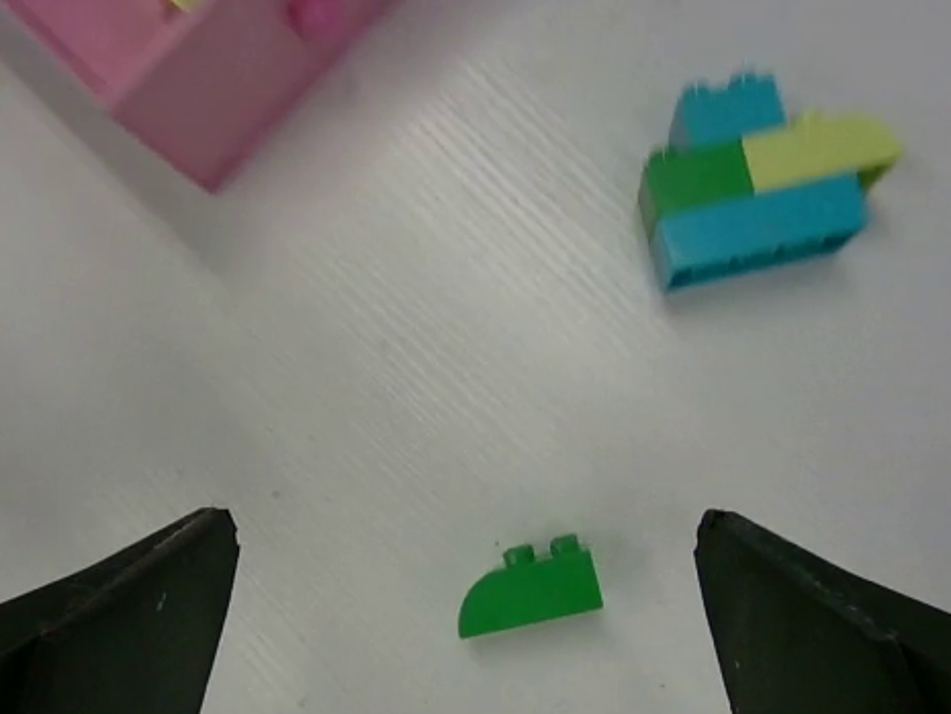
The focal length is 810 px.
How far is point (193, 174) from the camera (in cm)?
30.0
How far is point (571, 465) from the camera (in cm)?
28.9
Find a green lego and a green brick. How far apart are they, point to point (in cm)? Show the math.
Green lego: at (524, 592), depth ≈ 25.6 cm
Green brick: at (698, 176), depth ≈ 26.1 cm
Difference in the image plane ≈ 14.5 cm
Depth difference = 26.1 - 25.6 = 0.5 cm
Total distance = √(difference in the image plane² + depth difference²) = √(14.5² + 0.5²) = 14.5 cm
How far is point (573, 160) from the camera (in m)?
0.298
